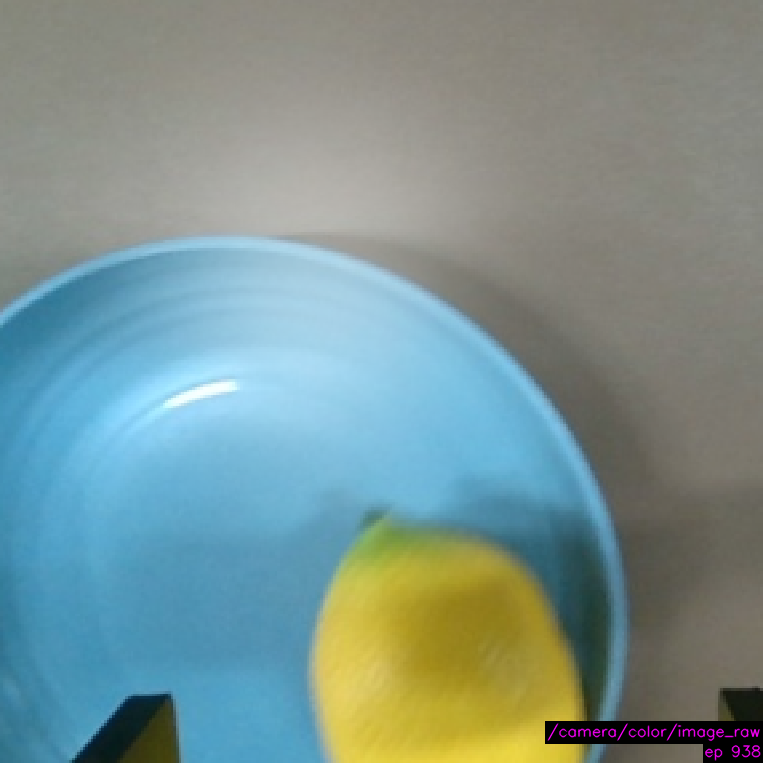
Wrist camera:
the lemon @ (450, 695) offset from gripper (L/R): Left: 3mm
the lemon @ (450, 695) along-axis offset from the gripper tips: 47mm
